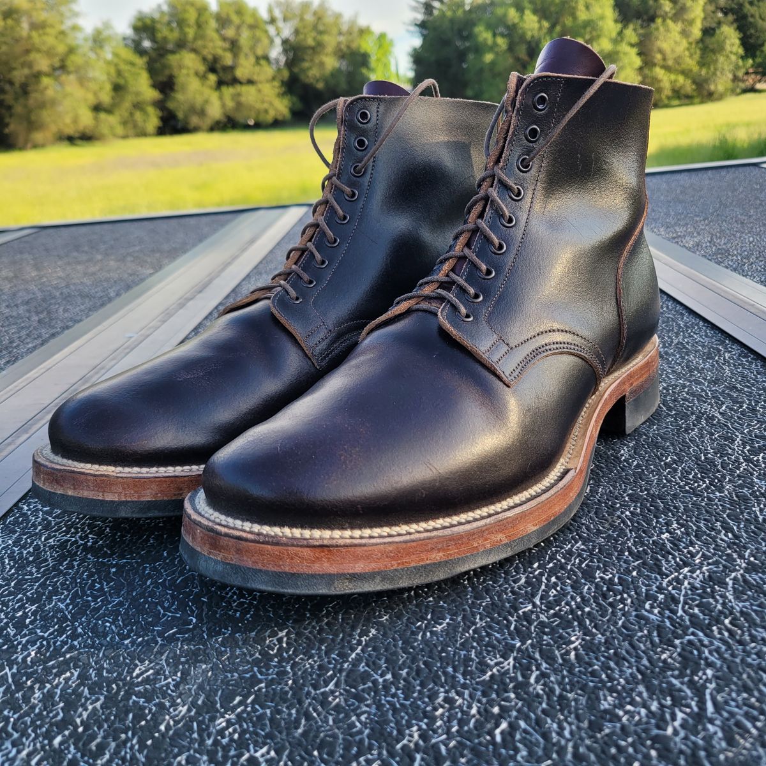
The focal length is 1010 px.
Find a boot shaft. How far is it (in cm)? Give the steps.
Pixel: (556, 230)
Endpoints: (510, 382), (593, 79)
Size in the image = sqrt((593 - 510)**2 + (382 - 79)**2) = 314 px
Actual size ~ 14.5 cm
Distance = focal length * actual size / size in the image = 1010 * 14.5 / 314 = 46.6 cm
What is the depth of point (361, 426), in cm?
41.0
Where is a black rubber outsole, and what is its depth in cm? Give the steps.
Pixel: (367, 578)
Endpoints: (193, 568), (576, 510)
Size in the image = sqrt((576 - 193)**2 + (568 - 510)**2) = 387 px
Actual size ~ 15.0 cm
Distance = focal length * actual size / size in the image = 1010 * 15.0 / 387 = 39.1 cm
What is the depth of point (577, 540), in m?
0.43
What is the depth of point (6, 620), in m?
0.41
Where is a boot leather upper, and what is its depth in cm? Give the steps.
Pixel: (485, 365)
Endpoints: (310, 525), (650, 89)
Size in the image = sqrt((650 - 310)**2 + (525 - 89)**2) = 553 px
Actual size ~ 24.2 cm
Distance = focal length * actual size / size in the image = 1010 * 24.2 / 553 = 44.2 cm
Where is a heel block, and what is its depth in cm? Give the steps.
Pixel: (633, 406)
Endpoints: (609, 432), (659, 375)
Size in the image = sqrt((659 - 609)**2 + (432 - 375)**2) = 76 px
Actual size ~ 4.0 cm
Distance = focal length * actual size / size in the image = 1010 * 4.0 / 76 = 53.2 cm
